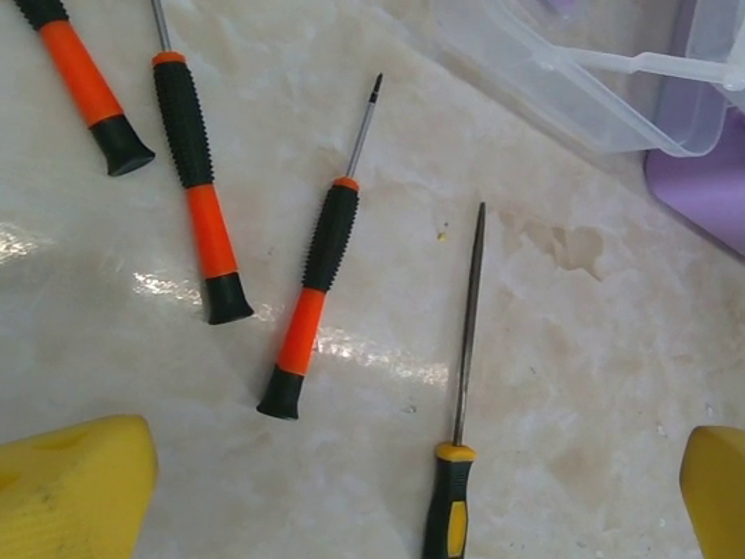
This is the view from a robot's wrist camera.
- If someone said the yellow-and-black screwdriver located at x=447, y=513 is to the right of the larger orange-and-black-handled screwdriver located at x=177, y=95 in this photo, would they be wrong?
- No
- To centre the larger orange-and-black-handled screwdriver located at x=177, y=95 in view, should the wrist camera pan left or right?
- Left
